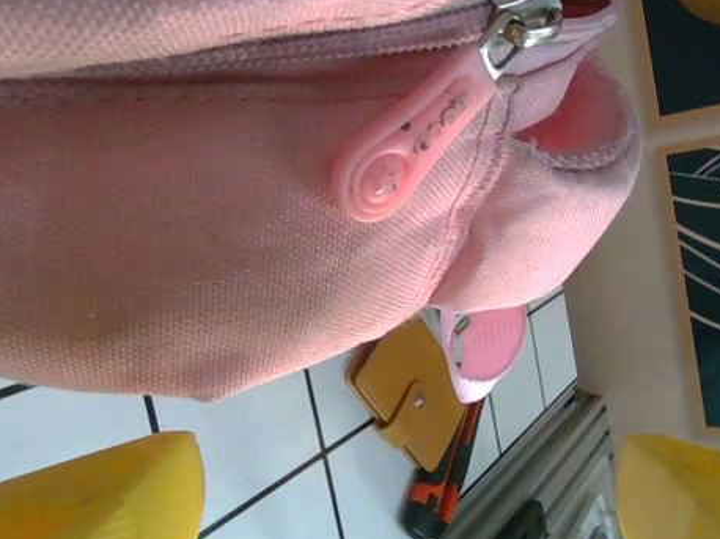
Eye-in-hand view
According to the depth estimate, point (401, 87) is 3.9 inches from the camera.
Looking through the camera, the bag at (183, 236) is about 3.8 inches away.
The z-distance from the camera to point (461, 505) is 19.7 inches.
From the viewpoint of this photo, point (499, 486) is 21.4 inches away.
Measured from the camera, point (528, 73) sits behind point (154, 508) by 1.3 inches.
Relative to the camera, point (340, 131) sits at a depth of 3.8 inches.
